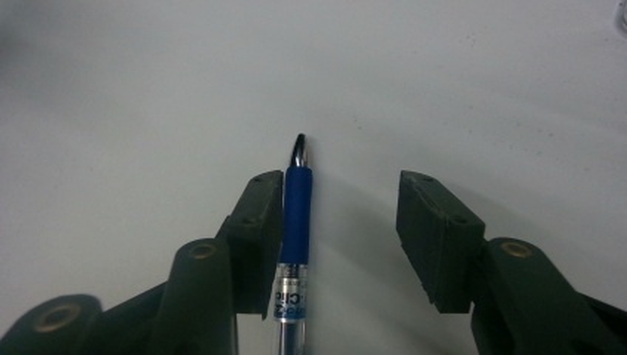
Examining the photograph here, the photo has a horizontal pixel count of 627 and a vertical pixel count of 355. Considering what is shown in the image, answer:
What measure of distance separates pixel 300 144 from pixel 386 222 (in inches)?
1.97

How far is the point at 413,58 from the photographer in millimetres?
148

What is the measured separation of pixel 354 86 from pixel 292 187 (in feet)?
0.18

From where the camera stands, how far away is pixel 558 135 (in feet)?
0.41

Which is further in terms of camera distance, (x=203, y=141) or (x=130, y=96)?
(x=130, y=96)

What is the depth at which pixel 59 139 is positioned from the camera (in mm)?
183

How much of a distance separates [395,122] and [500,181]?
4.8 centimetres

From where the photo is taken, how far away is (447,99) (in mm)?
138

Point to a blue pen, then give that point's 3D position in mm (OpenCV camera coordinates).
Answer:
[296,222], at (-7, 19, 131)

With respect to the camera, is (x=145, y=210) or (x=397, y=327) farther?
(x=145, y=210)

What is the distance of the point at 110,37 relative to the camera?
20.0 cm

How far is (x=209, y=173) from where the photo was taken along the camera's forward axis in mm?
154

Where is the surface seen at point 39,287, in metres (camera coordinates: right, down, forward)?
(-0.134, 0.054, 0.156)

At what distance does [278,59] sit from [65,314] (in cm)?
14.1

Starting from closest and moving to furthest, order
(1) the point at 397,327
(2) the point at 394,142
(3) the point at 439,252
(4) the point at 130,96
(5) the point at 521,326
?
(5) the point at 521,326, (3) the point at 439,252, (1) the point at 397,327, (2) the point at 394,142, (4) the point at 130,96

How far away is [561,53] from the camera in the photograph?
0.13 m

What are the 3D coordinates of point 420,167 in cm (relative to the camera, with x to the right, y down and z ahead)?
(4.5, -0.4, 13.3)

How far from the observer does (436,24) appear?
0.15 m
